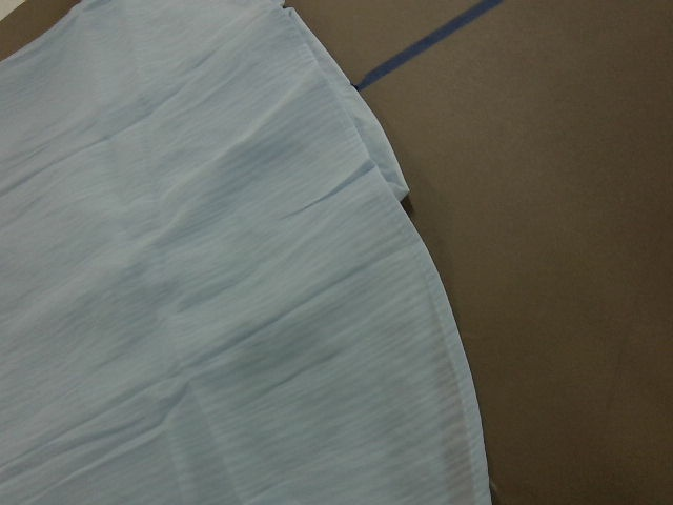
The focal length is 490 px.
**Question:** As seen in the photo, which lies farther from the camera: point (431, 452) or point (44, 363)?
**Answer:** point (44, 363)

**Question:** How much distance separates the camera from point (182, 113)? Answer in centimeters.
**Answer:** approximately 34.5 cm

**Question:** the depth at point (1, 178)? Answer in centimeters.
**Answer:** approximately 41.2 cm

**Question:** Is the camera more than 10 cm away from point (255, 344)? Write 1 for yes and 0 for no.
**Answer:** 1

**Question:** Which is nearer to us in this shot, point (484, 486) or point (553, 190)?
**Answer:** point (484, 486)

